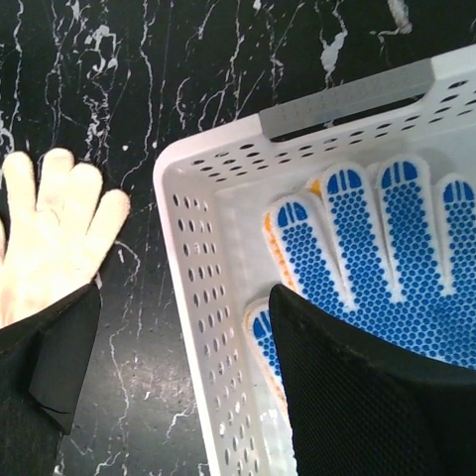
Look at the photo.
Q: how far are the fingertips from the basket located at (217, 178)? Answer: 12.9 cm
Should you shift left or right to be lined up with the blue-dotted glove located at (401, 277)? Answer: right
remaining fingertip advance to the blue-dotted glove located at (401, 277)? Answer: 4.5 cm
